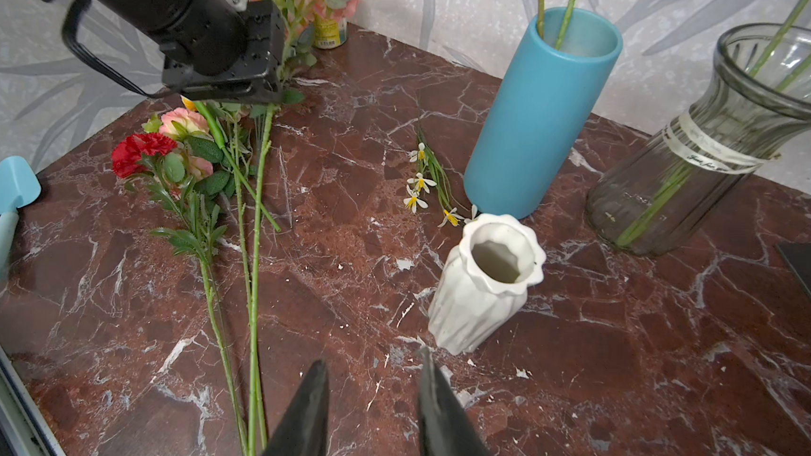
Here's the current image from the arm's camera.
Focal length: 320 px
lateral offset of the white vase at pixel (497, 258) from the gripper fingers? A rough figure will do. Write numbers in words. Four inches right.
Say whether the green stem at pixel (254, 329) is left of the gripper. Yep.
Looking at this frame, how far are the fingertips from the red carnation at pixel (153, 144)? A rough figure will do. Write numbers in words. Sixteen inches.
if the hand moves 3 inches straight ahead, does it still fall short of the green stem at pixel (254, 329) Yep.
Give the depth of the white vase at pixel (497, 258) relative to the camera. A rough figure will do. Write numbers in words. Nine inches.
